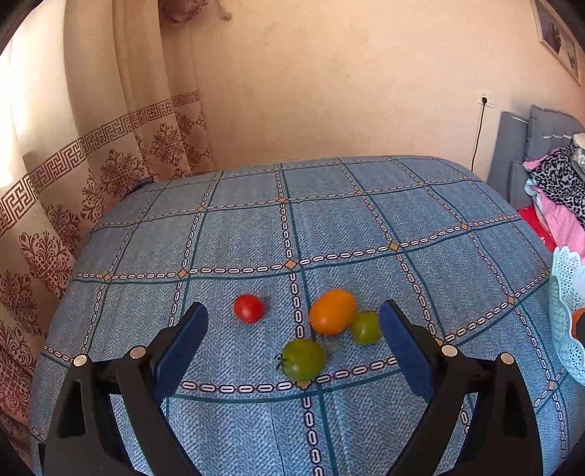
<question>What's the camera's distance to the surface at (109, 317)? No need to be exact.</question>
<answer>about 0.20m</answer>
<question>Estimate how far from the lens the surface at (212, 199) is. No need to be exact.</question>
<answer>about 0.37m</answer>
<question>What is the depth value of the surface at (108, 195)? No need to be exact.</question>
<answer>about 0.45m</answer>
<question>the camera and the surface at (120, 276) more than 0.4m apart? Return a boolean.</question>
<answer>false</answer>
